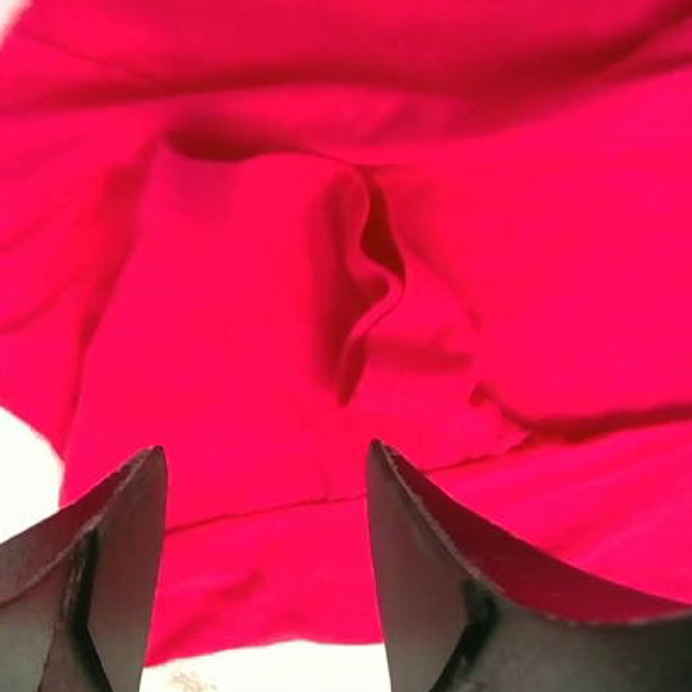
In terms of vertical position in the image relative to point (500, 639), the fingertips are further up.
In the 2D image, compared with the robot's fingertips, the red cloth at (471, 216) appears higher.
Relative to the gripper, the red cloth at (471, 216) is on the right.
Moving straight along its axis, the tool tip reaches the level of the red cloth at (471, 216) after 0.11 metres.
